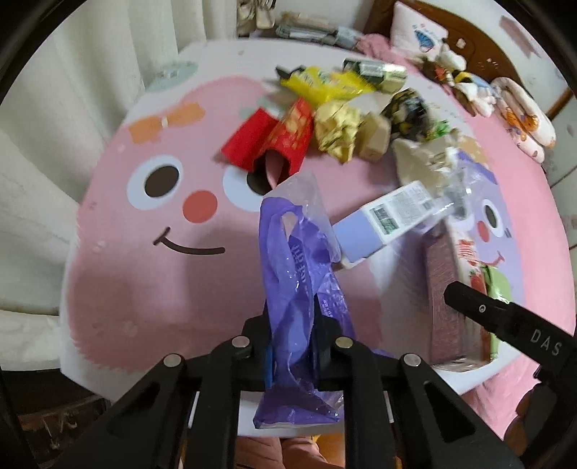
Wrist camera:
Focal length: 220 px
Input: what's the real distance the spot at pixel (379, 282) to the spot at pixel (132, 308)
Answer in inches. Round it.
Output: 8 inches
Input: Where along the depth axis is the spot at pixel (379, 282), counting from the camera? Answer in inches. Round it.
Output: 7 inches
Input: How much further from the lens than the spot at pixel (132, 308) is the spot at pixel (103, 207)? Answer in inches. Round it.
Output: 1 inch
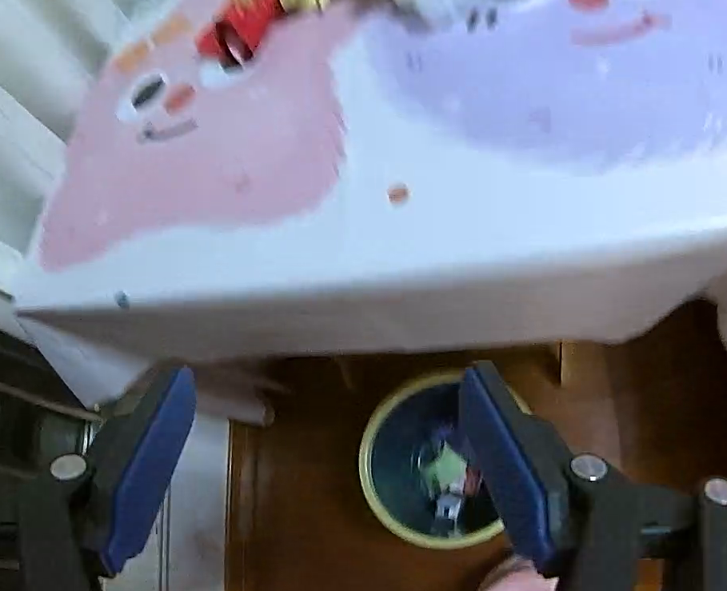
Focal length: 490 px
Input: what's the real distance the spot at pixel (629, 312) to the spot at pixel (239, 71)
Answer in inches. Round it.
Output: 14 inches
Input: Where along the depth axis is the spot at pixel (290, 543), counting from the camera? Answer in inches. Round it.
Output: 33 inches
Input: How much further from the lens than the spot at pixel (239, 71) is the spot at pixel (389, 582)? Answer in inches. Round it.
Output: 15 inches
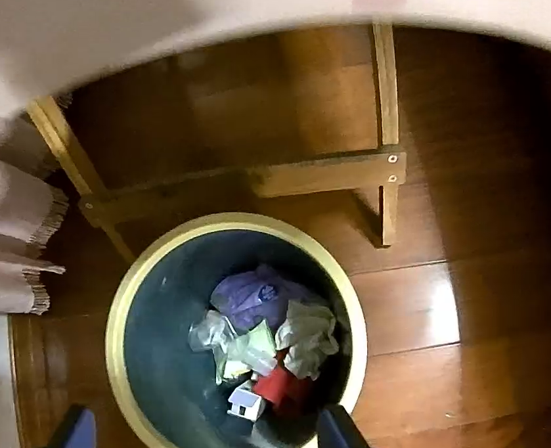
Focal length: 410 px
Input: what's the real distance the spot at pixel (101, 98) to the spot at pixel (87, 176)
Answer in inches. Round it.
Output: 13 inches
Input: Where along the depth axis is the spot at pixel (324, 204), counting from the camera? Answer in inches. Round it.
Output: 23 inches
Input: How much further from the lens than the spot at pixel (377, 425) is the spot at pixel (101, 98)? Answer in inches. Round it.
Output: 9 inches
